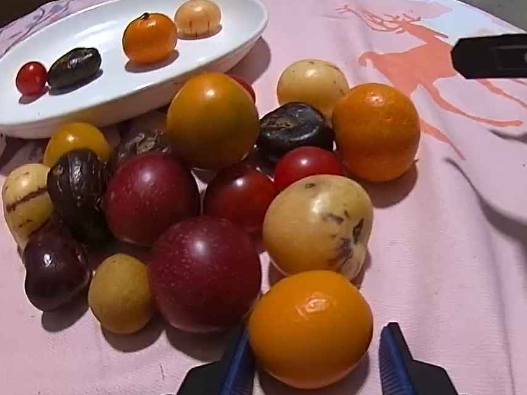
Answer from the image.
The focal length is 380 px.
Suppose the dark fruit at x=205, y=273 gets towed away from the red tomato at x=305, y=161. Which side of the dark fruit at x=205, y=273 is at the front, left or right?
left

If this image were rotated 180 degrees, on which side of the pale yellow fruit at x=319, y=222 would the dark fruit at x=205, y=273 be, left or right?
right

Reading the picture downward from its upper edge, which comes last, the red tomato at x=305, y=161 or the dark fruit at x=205, y=273?
the dark fruit

